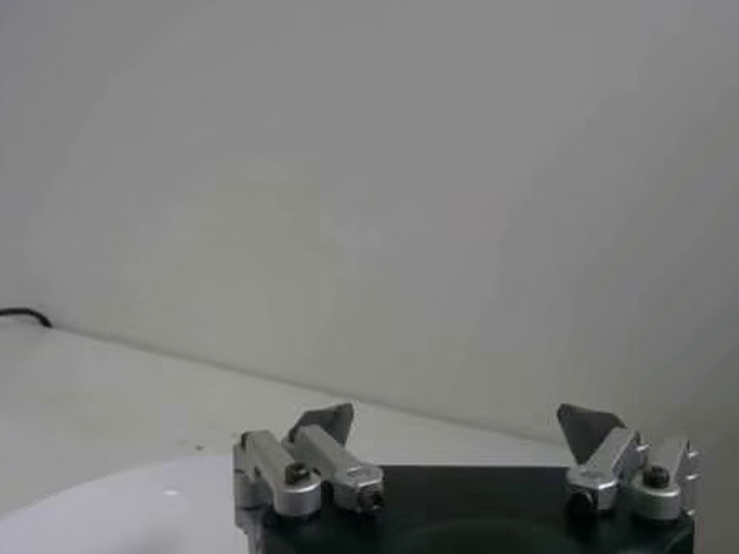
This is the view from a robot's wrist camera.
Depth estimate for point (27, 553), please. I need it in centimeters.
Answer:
28.1 cm
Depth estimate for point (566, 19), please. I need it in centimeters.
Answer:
44.8 cm
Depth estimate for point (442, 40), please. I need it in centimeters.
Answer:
47.4 cm
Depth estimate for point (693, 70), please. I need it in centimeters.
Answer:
43.4 cm
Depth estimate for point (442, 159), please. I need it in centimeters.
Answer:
49.3 cm
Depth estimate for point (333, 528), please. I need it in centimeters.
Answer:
13.3 cm
